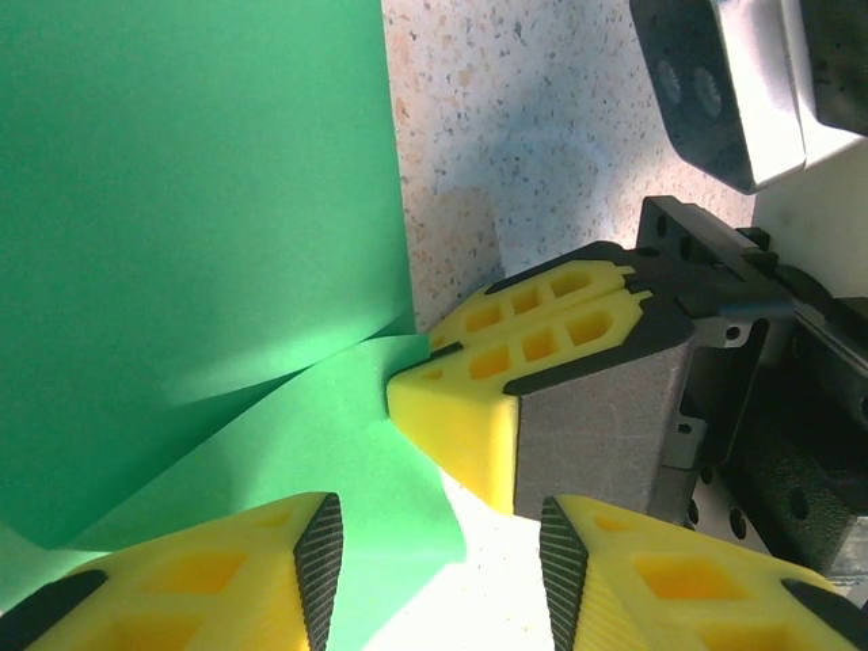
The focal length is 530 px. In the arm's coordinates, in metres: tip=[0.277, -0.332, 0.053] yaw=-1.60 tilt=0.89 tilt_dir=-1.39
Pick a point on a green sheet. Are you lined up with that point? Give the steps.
Green sheet: pixel (320, 434)
Spot straight below the gripper: (298, 439)
Gap right in the image: about 0.006 m
Gap up in the image: about -0.002 m
Image right, in the arm's axes = (cos(yaw), sin(yaw)) = (cos(-1.60), sin(-1.60)) = (-0.029, -1.000)
Image up, in the arm's axes = (-sin(yaw), cos(yaw)) = (1.000, -0.029)
Move = gap right * image right + gap up * image up = 0.006 * (-0.029, -1.000) + (-0.002) * (1.000, -0.029) = (-0.002, -0.006) m
New position = tip + move = (0.277, -0.332) + (-0.002, -0.006) = (0.275, -0.338) m
Distance to move = sqrt((-0.002)^2 + (-0.006)^2) = 0.006 m
Lined up (within 0.02 m)? 0.006 < 0.02, so yes
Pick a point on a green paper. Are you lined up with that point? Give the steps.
Green paper: pixel (204, 220)
Spot straight below the gripper: (298, 439)
Gap right in the image: about -0.014 m
Gap up in the image: about 0.051 m
Image right, in the arm's axes = (cos(yaw), sin(yaw)) = (cos(-1.60), sin(-1.60)) = (-0.029, -1.000)
Image up, in the arm's axes = (-sin(yaw), cos(yaw)) = (1.000, -0.029)
Move = gap right * image right + gap up * image up = -0.014 * (-0.029, -1.000) + 0.051 * (1.000, -0.029) = (0.051, 0.013) m
New position = tip + move = (0.277, -0.332) + (0.051, 0.013) = (0.328, -0.319) m
Distance to move = sqrt(0.051^2 + 0.013^2) = 0.053 m
Lined up (within 0.02 m)? 0.053 >= 0.02, so no
